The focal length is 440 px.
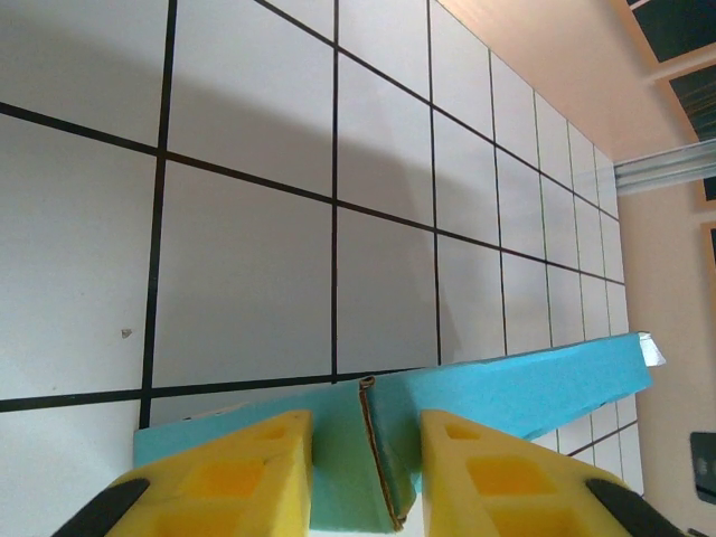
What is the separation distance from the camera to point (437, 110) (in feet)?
1.14

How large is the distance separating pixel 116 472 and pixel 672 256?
2.522 feet

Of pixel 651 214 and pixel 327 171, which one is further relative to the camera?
pixel 651 214

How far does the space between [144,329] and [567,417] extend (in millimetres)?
159

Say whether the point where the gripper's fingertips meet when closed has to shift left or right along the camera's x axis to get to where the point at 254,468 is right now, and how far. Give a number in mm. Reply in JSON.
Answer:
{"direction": "left", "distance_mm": 17}

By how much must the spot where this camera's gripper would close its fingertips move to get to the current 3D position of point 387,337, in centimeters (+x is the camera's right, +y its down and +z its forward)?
(1.8, 0.7, 18.4)

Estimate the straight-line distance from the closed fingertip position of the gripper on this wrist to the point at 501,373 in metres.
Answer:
0.05

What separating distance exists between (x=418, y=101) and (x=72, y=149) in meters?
0.24

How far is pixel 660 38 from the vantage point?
41.5 cm

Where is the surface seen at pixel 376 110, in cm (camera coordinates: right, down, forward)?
(1.4, -10.7, 29.4)

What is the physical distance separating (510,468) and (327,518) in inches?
1.43

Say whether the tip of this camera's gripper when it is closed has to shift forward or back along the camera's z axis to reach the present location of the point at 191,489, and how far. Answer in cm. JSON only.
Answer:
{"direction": "back", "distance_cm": 3.0}

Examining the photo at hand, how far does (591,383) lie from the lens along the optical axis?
159mm

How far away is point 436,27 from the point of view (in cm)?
36.0

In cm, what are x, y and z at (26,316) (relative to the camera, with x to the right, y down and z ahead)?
(-11.3, 1.5, 15.0)

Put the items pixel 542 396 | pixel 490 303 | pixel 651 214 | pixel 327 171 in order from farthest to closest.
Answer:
1. pixel 651 214
2. pixel 490 303
3. pixel 327 171
4. pixel 542 396

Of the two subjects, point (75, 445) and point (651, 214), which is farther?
point (651, 214)

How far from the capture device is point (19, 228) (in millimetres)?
151

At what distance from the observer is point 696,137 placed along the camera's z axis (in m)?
0.61

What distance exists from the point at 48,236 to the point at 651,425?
778 millimetres

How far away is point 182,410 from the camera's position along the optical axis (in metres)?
0.18

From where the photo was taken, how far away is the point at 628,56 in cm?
43.8

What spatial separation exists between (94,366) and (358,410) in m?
0.13

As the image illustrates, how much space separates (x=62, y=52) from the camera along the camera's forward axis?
166 millimetres

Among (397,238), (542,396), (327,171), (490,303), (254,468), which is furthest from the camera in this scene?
(490,303)

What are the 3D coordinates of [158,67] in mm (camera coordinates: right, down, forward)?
(-86, -89, 192)

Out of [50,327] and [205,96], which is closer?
[50,327]
